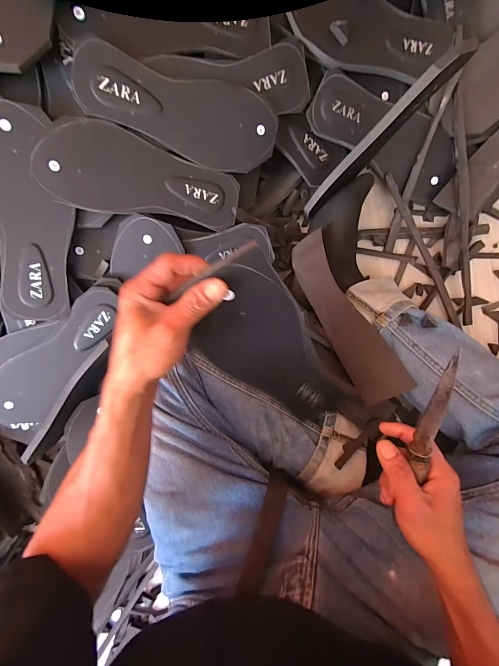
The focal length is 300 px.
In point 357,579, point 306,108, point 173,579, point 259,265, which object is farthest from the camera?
point 306,108

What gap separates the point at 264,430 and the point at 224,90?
0.447 metres

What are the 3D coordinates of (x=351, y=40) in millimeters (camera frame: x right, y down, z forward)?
(137, -391, 407)

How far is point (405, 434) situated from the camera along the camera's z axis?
313mm

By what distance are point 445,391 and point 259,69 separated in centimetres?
44.2

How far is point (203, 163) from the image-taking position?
1.348 ft

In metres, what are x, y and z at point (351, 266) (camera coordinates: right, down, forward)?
(0.157, -0.102, 0.466)

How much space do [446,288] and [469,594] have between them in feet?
1.308

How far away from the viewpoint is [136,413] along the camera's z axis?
262 millimetres

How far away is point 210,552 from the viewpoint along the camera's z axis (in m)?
0.369

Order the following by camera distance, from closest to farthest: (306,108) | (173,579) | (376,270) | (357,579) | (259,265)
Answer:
(259,265), (357,579), (173,579), (306,108), (376,270)

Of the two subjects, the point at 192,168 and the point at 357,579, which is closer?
the point at 357,579

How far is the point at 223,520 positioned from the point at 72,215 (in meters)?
0.429

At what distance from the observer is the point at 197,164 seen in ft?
1.341

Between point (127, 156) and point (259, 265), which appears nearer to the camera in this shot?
point (259, 265)

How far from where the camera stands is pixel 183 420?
384mm

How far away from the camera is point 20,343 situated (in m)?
0.422

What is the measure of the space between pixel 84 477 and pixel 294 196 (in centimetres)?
45.8

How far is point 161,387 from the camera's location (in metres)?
0.386

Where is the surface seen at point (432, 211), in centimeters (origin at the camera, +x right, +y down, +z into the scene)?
(29.8, -19.7, 49.5)

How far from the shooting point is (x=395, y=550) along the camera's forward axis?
351 millimetres

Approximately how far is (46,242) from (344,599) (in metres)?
0.548

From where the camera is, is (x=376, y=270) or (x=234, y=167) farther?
(x=376, y=270)
